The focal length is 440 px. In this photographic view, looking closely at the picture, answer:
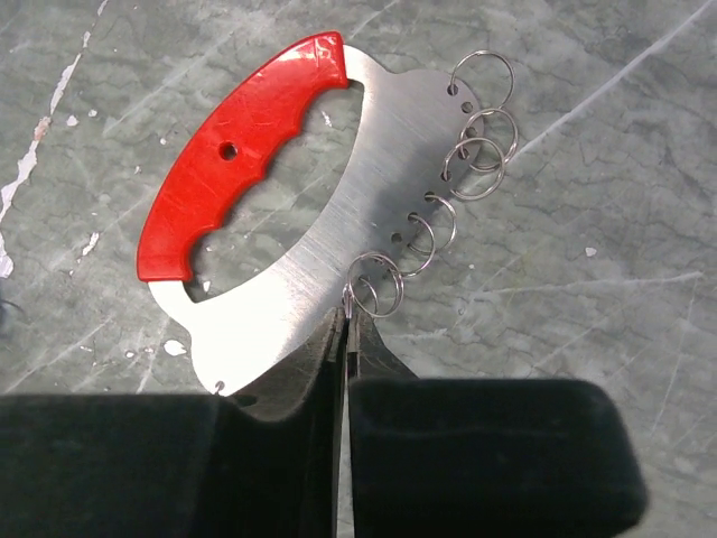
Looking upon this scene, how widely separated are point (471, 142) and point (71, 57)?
0.16 m

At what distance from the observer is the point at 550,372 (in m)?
0.18

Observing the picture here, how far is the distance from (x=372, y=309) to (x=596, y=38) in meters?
0.14

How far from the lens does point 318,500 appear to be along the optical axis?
0.07m

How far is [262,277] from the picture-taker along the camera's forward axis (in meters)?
0.17

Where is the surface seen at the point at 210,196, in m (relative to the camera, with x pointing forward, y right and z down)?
(0.167, -0.060, -0.026)

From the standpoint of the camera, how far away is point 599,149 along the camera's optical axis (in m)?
0.17

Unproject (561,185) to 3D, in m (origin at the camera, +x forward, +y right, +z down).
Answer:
(0.172, 0.077, -0.032)

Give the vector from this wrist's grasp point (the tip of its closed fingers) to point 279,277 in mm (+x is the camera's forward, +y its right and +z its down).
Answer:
(24, -31, -12)

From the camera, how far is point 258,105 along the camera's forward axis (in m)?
0.16

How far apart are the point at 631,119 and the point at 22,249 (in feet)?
0.80

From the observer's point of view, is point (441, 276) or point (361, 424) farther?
point (441, 276)

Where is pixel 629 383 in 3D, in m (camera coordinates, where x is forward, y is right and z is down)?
(0.180, 0.108, 0.049)

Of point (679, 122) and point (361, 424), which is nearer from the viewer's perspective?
point (361, 424)

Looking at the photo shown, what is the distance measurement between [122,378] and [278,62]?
0.14 meters

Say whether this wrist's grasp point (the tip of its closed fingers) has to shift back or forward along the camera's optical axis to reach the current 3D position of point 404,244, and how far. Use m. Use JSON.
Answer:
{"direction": "forward", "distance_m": 0.023}

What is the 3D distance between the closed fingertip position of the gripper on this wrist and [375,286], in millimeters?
28

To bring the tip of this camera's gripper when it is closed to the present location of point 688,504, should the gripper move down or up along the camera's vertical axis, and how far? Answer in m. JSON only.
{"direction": "down", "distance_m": 0.085}

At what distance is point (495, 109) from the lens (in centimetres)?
16.8

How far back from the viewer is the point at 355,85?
16.8 centimetres

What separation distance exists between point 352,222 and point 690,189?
13.5 centimetres

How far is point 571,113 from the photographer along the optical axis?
17.0 cm

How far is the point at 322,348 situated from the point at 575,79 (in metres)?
0.14

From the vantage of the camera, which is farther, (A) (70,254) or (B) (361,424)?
(A) (70,254)

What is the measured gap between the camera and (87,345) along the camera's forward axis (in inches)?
6.97
